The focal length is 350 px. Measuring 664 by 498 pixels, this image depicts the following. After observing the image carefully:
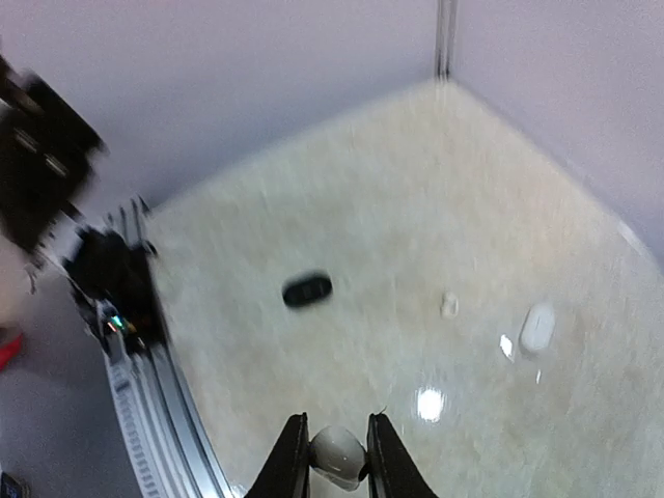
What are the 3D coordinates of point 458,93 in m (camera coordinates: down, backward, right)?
(-0.328, -0.677, 0.266)

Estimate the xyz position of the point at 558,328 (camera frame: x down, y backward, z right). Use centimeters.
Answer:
(10.8, -40.0, 30.1)

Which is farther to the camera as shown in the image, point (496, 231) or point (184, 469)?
point (496, 231)

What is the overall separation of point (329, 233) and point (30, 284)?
640 millimetres

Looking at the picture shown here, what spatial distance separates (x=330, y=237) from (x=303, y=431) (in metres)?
0.440

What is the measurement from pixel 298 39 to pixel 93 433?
72.0 cm

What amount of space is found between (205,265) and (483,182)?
1.526 ft

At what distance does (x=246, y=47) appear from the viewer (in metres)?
0.514

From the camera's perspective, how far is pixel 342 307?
1.508 ft

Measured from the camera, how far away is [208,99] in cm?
55.1

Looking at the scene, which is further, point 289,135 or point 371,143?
point 289,135

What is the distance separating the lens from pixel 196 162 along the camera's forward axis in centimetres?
63.2

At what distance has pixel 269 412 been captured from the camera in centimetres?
39.6

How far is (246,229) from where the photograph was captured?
0.548 metres

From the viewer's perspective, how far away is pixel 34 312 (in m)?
0.514

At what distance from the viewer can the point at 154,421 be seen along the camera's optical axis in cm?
39.7

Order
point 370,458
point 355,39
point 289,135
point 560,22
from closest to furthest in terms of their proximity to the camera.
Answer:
point 370,458 → point 560,22 → point 355,39 → point 289,135

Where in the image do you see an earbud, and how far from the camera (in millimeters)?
[337, 459], 81 millimeters
